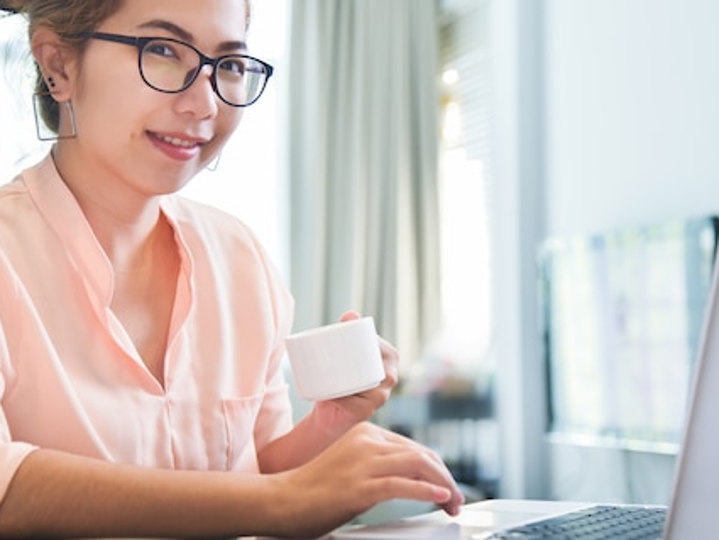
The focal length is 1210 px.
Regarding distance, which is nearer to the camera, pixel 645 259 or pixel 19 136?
pixel 645 259

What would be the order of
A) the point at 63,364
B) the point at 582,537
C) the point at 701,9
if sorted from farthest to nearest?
the point at 701,9, the point at 63,364, the point at 582,537

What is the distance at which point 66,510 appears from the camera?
1003 mm

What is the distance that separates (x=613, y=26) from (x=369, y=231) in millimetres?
1793

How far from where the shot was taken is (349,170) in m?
5.16

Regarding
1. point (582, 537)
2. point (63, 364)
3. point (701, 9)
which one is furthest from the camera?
point (701, 9)

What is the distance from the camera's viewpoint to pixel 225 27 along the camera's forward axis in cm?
136

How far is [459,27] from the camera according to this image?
17.1ft

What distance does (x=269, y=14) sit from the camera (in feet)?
17.0

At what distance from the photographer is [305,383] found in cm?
118

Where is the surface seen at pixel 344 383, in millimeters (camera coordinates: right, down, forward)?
(-15, 110, 1178)

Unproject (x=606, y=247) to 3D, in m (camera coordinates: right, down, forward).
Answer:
(0.70, -0.06, 3.46)

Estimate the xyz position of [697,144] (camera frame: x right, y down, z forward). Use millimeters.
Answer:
(873, -324, 3140)

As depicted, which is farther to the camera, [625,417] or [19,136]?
[19,136]

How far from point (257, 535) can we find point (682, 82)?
8.19 feet

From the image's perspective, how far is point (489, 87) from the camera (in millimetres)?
4642

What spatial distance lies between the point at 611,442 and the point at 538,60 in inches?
56.3

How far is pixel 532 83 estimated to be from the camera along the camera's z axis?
13.7ft

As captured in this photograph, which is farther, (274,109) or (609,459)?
(274,109)

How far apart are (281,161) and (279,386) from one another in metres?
3.65

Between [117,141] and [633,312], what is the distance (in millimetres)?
2207

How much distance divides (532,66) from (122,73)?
9.78 ft

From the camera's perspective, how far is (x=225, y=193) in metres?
5.07
